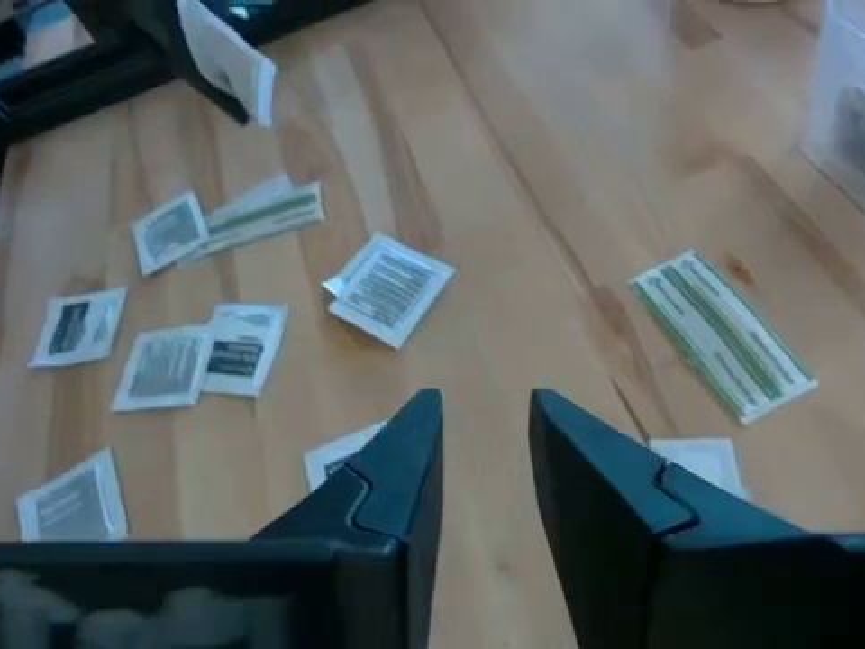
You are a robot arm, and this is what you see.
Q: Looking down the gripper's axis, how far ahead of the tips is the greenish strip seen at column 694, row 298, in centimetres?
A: 17.9 centimetres along the approach axis.
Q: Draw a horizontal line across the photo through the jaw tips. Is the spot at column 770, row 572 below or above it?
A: The spot at column 770, row 572 appears below the jaw tips in the photo.
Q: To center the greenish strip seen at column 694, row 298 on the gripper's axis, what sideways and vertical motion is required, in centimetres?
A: Shift 11.4 centimetres right and 3.6 centimetres down.
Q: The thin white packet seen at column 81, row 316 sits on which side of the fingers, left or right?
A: Going by the photo, left.
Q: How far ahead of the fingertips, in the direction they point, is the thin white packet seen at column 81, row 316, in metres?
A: 0.251 metres along the approach axis.
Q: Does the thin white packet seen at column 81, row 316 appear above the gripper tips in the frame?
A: Yes.
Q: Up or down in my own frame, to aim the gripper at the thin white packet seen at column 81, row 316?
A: You'd move down.
